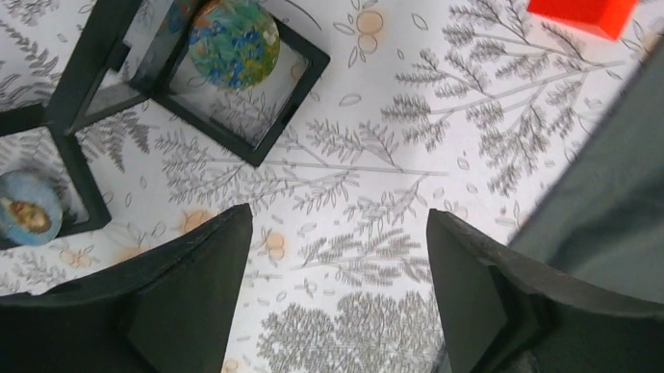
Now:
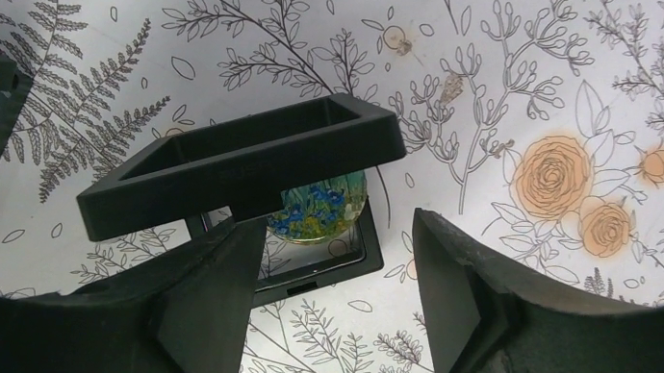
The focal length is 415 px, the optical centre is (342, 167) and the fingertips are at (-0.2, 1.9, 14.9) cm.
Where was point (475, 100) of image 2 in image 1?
out of view
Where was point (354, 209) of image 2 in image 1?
[270, 32]
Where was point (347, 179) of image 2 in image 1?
[249, 16]
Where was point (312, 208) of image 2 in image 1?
[243, 54]
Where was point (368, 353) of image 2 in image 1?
[384, 130]
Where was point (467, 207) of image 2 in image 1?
out of view
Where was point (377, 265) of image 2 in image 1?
[326, 62]
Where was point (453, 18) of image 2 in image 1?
out of view
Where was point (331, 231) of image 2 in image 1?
[268, 59]
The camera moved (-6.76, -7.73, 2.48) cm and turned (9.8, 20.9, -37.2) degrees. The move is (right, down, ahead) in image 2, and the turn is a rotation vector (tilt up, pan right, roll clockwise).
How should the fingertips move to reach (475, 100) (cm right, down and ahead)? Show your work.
In image 1: out of view, so can't triangulate
Depth ≈ 17.5 cm
Right of the camera = (x - centre x) × depth / focal length = (475 - 342) × 17.5 / 415 = 5.6 cm
Down from the camera = (y - centre y) × depth / focal length = (100 - 167) × 17.5 / 415 = -2.8 cm
From the fingertips = (right, down, depth) - fingertips = (5.6, -2.8, 17.5) - (-0.2, 1.9, 14.9) = (5.8, -4.7, 2.6) cm
Would the fingertips close on that exact spot? no
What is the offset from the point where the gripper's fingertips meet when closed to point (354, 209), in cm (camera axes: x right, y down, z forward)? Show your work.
In image 1: (270, 32)
Lens distortion: small
Corrected for the turn = (270, 32) rotated by (-9.8, -20.9, 37.2) degrees = (200, 29)
Disparity in y = 29 - 209 = -180 px
Pixels from centre = 29 - 167 = -138 px
Depth = (focal length × move down - pixels from centre × move ahead) / disparity = (415 × (-7.73) - (-138) × 2.48) / (-180) = (-3207.95 - (-342.24)) / (-180) = -2865.71 / (-180) = 15.9 cm
Right of the camera = (x - centre x) × depth / focal length = (354 - 342) × 15.9 / 415 = 0.5 cm
Down from the camera = (y - centre y) × depth / focal length = (209 - 167) × 15.9 / 415 = 1.6 cm
From the fingertips = (right, down, depth) - fingertips = (0.5, 1.6, 15.9) - (-0.2, 1.9, 14.9) = (0.7, -0.3, 1.0) cm
Would the fingertips close on that exact spot? maybe
